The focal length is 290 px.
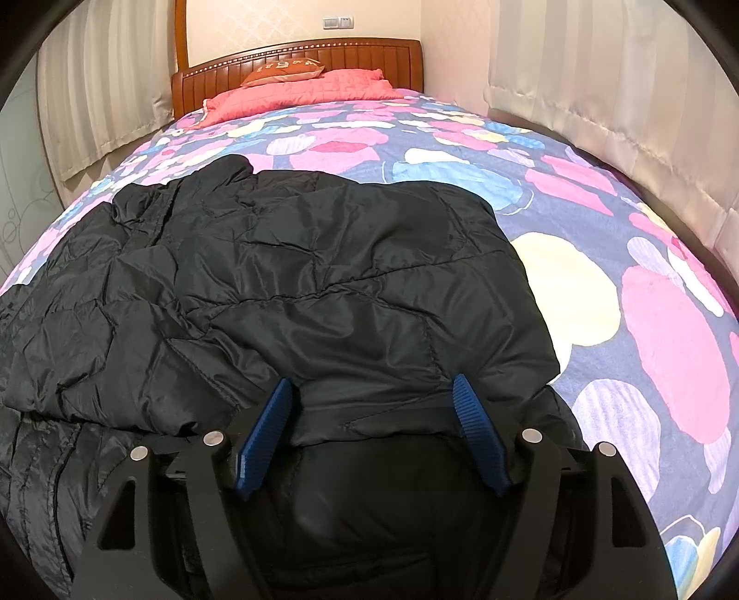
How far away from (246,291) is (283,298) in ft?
0.07

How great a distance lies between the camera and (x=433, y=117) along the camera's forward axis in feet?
1.97

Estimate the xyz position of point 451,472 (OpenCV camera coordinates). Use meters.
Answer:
(0.027, 0.056, 0.084)

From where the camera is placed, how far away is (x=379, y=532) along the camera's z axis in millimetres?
70

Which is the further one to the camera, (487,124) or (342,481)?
(487,124)

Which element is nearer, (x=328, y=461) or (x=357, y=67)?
(x=328, y=461)

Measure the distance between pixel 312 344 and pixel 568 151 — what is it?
25.70 inches

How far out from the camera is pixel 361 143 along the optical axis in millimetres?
372

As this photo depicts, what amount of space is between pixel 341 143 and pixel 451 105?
0.86 meters

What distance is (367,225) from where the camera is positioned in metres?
0.15

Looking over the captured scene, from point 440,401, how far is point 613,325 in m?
0.14

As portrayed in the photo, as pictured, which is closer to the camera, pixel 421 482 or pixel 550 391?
pixel 421 482

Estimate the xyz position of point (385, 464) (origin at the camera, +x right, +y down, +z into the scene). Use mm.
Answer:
(4, 53, 89)

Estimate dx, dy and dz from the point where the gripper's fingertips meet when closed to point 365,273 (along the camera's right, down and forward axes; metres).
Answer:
(-0.005, -0.055, 0.009)

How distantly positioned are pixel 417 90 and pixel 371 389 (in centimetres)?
171.2

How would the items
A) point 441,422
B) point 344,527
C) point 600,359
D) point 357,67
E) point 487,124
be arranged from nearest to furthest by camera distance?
point 344,527, point 441,422, point 600,359, point 487,124, point 357,67

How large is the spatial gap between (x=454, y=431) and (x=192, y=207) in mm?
266

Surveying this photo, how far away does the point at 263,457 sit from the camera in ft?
0.24

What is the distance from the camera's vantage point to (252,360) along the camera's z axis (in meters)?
0.11

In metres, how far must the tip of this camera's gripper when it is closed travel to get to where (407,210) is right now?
0.10

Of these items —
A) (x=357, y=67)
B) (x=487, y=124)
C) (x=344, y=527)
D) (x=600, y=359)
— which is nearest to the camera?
(x=344, y=527)

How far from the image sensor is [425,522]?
72mm

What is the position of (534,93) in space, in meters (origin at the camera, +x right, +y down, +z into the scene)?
(0.405, -0.551, 0.472)

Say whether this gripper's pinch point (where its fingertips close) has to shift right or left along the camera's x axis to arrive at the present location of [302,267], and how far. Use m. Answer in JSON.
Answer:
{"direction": "left", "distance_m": 0.038}

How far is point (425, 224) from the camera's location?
154mm

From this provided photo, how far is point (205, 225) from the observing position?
0.598 ft

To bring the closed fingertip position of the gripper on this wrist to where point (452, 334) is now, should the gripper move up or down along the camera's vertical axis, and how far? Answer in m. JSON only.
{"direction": "up", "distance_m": 0.026}
